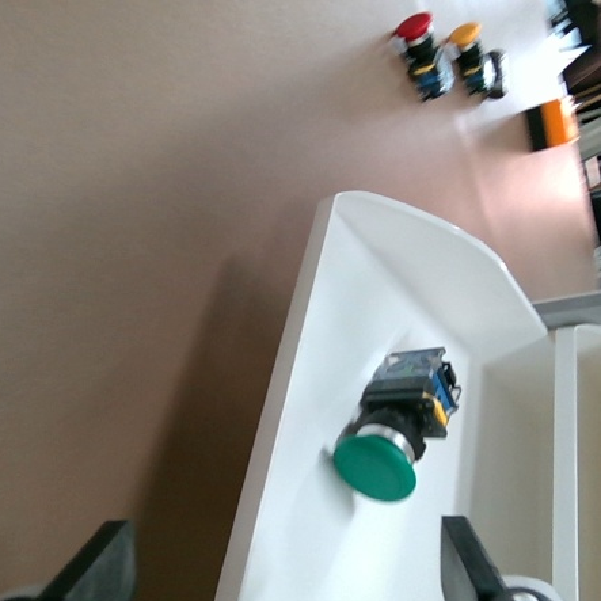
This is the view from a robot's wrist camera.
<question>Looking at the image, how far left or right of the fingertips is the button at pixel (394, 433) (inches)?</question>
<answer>Right: 1.7 in</answer>
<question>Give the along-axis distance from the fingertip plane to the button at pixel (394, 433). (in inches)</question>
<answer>Roughly 3.0 in</answer>
